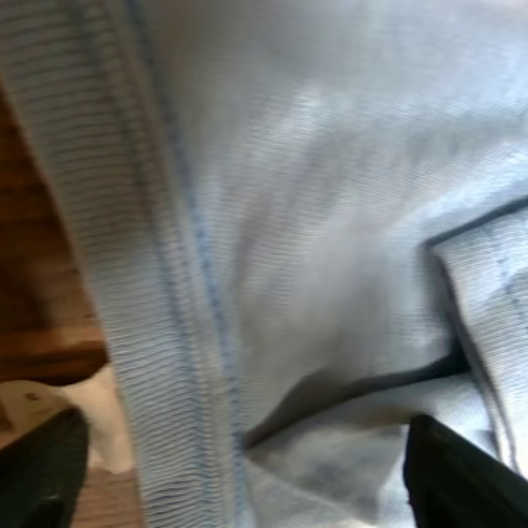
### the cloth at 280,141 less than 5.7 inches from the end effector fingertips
yes

